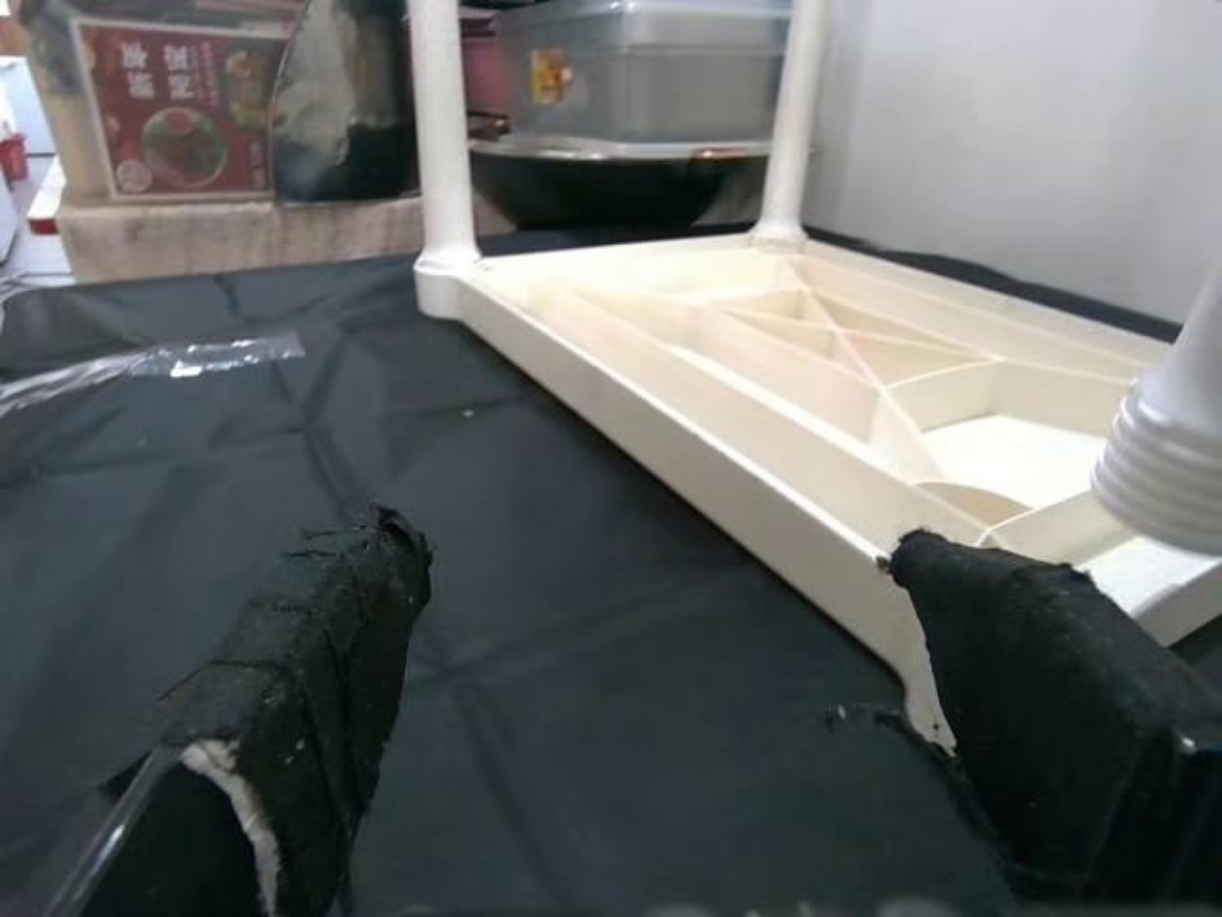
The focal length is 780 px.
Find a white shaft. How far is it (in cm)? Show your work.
Location: (451, 249)
Endpoints: (419, 158), (467, 157)
Apparent size = √((467 - 419)² + (158 - 157)²) = 48 px
True size ≈ 3.5 cm
Depth = focal length × true size / apparent size = 780 × 3.5 / 48 = 56.9 cm
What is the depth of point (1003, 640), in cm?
8.1
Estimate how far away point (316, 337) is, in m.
0.539
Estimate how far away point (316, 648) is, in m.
0.070
